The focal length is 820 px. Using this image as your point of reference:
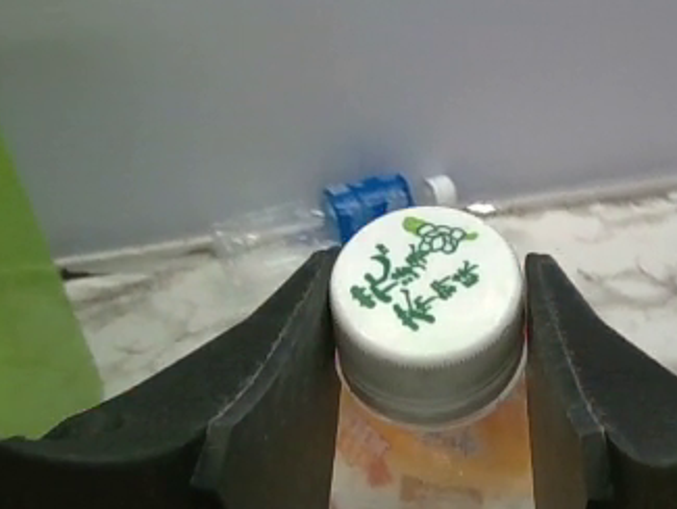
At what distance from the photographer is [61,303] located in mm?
575

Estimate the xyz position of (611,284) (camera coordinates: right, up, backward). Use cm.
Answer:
(23.3, -2.7, -68.1)

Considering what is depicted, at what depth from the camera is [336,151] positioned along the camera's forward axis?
28.11 inches

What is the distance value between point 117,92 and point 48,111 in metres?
0.055

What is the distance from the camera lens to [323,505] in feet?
0.408

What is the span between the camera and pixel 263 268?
0.742m

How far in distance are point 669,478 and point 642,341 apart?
63.9 cm

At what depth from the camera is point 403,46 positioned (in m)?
0.641

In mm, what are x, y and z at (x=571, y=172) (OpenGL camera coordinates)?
(222, 78, -756)

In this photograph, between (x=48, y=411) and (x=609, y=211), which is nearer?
(x=48, y=411)

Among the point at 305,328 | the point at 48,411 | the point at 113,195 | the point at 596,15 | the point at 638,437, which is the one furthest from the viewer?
the point at 113,195

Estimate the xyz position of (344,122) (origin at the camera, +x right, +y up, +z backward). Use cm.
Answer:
(0.6, 11.2, -69.1)

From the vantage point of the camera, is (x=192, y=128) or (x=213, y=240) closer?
(x=192, y=128)

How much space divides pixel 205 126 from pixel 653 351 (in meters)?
0.405

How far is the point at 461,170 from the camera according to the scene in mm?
742

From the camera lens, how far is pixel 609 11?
0.627 meters

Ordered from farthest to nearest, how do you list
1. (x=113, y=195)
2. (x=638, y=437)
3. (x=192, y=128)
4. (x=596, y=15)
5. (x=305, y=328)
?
(x=113, y=195)
(x=192, y=128)
(x=596, y=15)
(x=305, y=328)
(x=638, y=437)

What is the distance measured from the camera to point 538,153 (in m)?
0.734

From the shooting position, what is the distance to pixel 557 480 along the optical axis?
8.7 centimetres

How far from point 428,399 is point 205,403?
4.8 centimetres

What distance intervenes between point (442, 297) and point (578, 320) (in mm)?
24

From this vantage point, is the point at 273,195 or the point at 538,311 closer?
the point at 538,311

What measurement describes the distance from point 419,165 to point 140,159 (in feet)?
0.776
